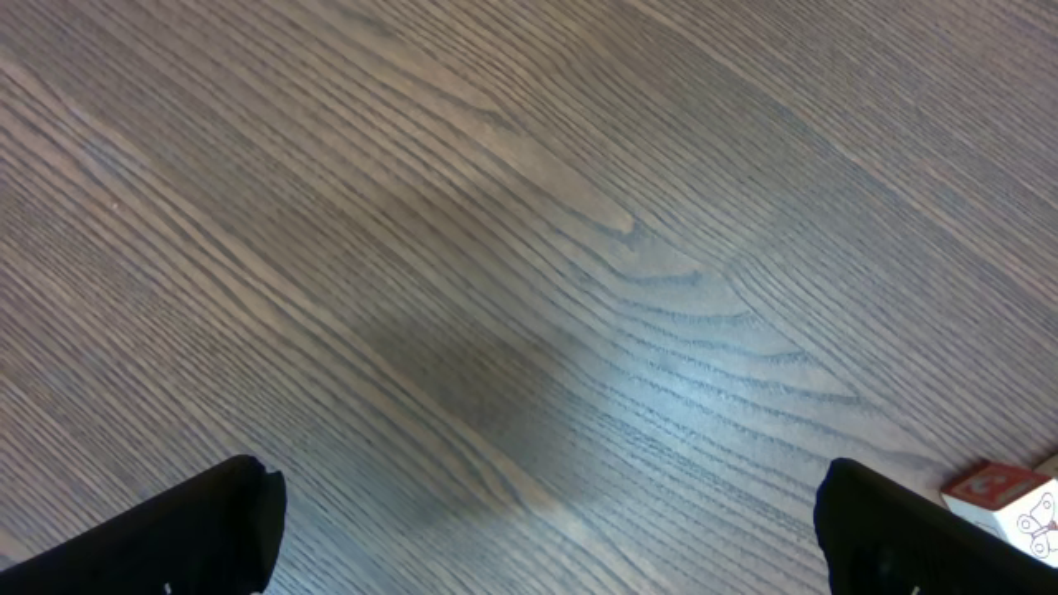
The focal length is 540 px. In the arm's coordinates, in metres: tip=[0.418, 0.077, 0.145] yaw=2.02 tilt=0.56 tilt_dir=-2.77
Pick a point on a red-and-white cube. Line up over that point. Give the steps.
Red-and-white cube: pixel (1000, 496)
Going straight down, the gripper lands at: (512, 405)
Gap right in the image ~ 0.205 m
Gap up in the image ~ -0.035 m
Image right, in the arm's axes = (cos(yaw), sin(yaw)) = (cos(2.02), sin(2.02)) = (-0.434, 0.901)
Image up, in the arm's axes = (-sin(yaw), cos(yaw)) = (-0.901, -0.434)
Move = gap right * image right + gap up * image up = 0.205 * (-0.434, 0.901) + (-0.035) * (-0.901, -0.434) = (-0.057, 0.200) m
Target = tip + move = (0.418, 0.077) + (-0.057, 0.200) = (0.361, 0.277) m
Distance to move = sqrt((-0.057)**2 + 0.200**2) = 0.208 m
Already lined up (within 0.02 m)? 0.208 >= 0.02, so no
